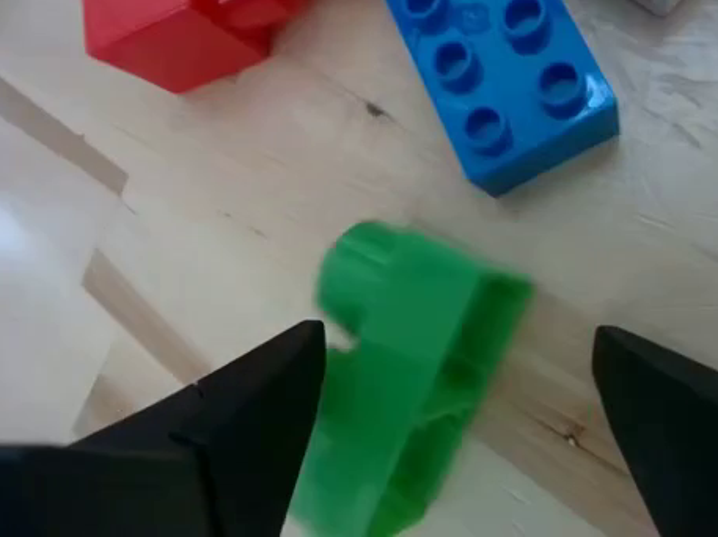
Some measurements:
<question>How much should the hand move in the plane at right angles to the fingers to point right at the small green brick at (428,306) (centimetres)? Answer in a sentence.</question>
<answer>You point straight at the small green brick at (428,306) after moving 0.7 cm left and 1.1 cm up.</answer>
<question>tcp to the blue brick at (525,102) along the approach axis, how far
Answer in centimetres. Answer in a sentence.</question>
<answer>Counting only the direction the gripper points, the blue brick at (525,102) is ahead of the jaw tips by 1.0 cm.</answer>
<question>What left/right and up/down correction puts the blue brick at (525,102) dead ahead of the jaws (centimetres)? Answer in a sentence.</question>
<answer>In the plane normal to the approach direction, the tool must move to align with the blue brick at (525,102) by 1.2 cm right and 4.9 cm up.</answer>
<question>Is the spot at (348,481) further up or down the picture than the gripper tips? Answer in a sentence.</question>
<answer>The spot at (348,481) is further down in the picture.</answer>
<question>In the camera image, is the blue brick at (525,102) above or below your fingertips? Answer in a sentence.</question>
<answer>In the camera image, the blue brick at (525,102) is above the fingertips.</answer>
